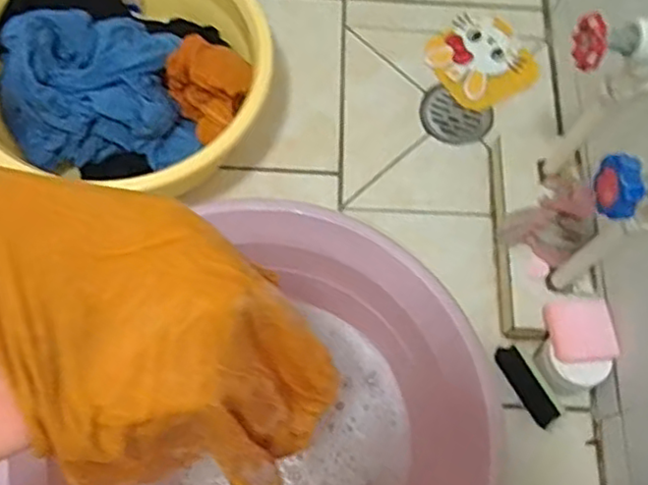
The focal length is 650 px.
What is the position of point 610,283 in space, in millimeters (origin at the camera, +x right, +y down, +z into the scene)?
(334, 48, 780)

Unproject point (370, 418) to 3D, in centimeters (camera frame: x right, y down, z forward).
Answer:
(5.3, 20.2, 74.1)

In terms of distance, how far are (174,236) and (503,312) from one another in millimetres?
589

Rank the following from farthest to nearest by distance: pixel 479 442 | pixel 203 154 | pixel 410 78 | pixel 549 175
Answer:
pixel 410 78
pixel 549 175
pixel 203 154
pixel 479 442

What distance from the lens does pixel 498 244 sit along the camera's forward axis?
85.4 cm

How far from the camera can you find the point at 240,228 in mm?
675

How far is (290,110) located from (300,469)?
49.9 centimetres

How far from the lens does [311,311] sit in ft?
2.517

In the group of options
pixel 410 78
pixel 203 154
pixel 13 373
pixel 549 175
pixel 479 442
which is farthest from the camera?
pixel 410 78

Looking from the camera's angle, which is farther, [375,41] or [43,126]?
[375,41]

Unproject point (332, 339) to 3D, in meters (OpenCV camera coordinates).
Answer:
(0.010, 0.115, 0.771)

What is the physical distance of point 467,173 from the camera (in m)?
0.911

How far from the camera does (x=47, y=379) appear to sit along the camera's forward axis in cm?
27.6

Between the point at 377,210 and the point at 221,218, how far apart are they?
277 millimetres

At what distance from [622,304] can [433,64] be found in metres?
0.453

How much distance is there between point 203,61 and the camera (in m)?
0.748

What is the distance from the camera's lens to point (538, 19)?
3.405ft

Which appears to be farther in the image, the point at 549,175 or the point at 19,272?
the point at 549,175

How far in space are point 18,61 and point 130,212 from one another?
0.557 meters

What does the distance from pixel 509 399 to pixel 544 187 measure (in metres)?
0.276

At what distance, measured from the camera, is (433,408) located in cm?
69.0

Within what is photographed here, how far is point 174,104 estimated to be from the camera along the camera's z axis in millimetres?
823

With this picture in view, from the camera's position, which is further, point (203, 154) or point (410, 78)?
point (410, 78)
